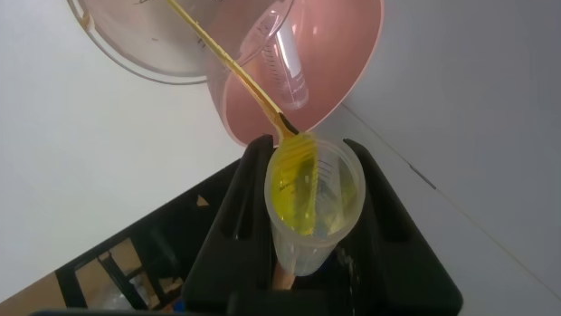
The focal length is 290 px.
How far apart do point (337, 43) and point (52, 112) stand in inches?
8.99

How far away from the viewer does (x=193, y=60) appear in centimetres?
23.7

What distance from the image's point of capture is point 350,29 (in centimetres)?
25.2

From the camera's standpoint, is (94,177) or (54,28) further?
(94,177)

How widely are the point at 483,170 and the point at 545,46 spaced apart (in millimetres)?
137

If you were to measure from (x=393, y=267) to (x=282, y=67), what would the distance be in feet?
0.669

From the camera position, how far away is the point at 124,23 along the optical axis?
186 mm

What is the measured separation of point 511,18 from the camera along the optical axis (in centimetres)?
21.2

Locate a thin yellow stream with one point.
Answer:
[228, 62]

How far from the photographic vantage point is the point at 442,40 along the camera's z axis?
0.265 m

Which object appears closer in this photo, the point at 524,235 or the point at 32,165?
the point at 32,165

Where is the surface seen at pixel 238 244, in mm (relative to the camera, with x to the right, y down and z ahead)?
(-11, 22, 76)

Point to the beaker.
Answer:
(166, 40)

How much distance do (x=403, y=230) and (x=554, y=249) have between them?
32.0 centimetres

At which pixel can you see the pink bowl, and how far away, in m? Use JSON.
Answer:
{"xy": [342, 57], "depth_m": 0.272}

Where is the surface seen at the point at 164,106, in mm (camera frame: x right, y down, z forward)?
(-100, -44, 253)

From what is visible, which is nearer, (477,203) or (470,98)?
(470,98)

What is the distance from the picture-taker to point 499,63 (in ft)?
0.770

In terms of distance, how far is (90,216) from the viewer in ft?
0.960

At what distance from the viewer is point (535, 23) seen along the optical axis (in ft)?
0.662
